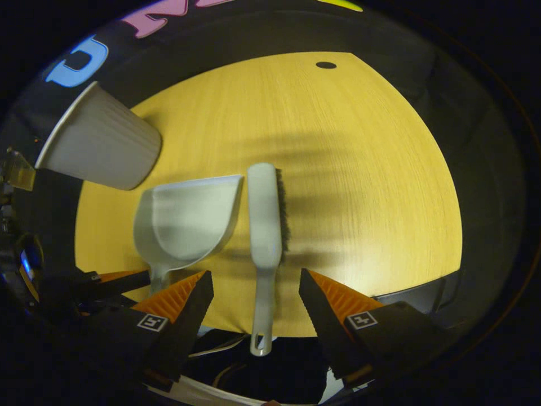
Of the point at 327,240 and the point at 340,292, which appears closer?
the point at 340,292

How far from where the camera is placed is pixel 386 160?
0.203 metres

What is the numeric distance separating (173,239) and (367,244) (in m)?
0.266

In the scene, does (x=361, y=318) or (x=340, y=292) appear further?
(x=340, y=292)

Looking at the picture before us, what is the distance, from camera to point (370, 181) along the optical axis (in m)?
0.202

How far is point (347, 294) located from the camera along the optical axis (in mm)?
96

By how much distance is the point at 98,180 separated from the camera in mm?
199

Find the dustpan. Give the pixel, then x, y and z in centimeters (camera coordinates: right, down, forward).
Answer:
(182, 223), at (-12.8, 3.3, 24.2)

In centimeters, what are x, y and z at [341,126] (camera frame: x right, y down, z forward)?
(10.5, -12.4, 22.6)

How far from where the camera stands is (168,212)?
9.87 inches

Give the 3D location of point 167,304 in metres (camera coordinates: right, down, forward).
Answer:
(-0.059, 0.068, 0.077)

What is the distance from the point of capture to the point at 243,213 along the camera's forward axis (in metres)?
0.229

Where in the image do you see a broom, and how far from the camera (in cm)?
(265, 218), 19.1 cm

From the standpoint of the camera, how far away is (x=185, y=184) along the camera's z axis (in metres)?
0.256

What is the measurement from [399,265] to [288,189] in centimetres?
18.4

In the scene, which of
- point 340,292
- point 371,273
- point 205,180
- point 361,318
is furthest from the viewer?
point 205,180

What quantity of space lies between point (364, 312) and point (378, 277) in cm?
13.9

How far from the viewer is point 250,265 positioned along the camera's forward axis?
0.212 meters

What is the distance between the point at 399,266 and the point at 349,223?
0.097m
